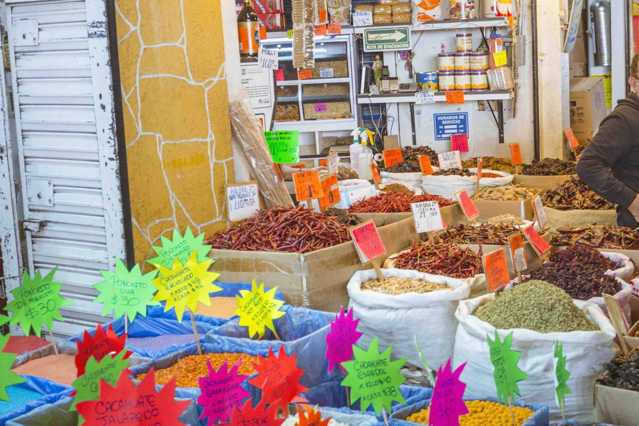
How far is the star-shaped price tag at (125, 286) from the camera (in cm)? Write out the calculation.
Edges: (100, 272), (153, 298)
Real size ~ 21.9 cm
Apparent size = sqrt((153 - 100)**2 + (298 - 272)**2) = 59 px
Focal length ~ 910 px
Depth = focal length * real size / apparent size = 910 * 21.9 / 59 = 337.8 cm
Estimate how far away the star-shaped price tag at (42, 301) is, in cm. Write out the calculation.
Edges: (26, 273), (50, 332)
Real size ~ 22.1 cm
Apparent size = sqrt((50 - 26)**2 + (332 - 273)**2) = 64 px
Depth = focal length * real size / apparent size = 910 * 22.1 / 64 = 314.2 cm
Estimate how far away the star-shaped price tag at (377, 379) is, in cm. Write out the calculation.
Edges: (375, 336), (375, 413)
Real size ~ 23.0 cm
Apparent size = 413 - 336 = 77 px
Depth = focal length * real size / apparent size = 910 * 23.0 / 77 = 271.8 cm
